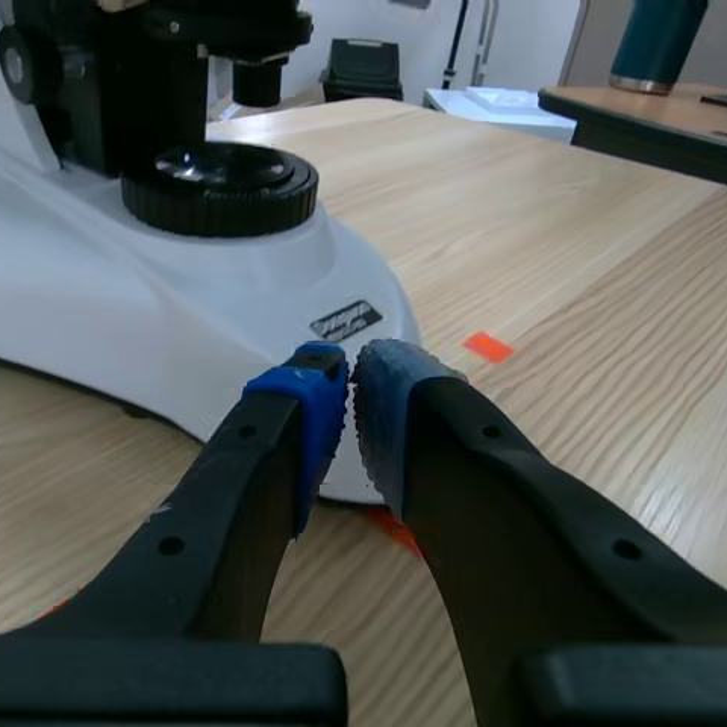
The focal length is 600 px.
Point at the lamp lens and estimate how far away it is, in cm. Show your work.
Position in the image: (217, 179)
Endpoints: (121, 189), (317, 189)
Apparent size = 317 - 121 = 196 px
Actual size ≈ 6.1 cm
Distance from the camera = focal length · actual size / apparent size = 600 · 6.1 / 196 = 18.7 cm
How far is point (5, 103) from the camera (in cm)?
21.0
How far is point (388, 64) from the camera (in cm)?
218.8
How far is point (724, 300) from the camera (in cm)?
33.9
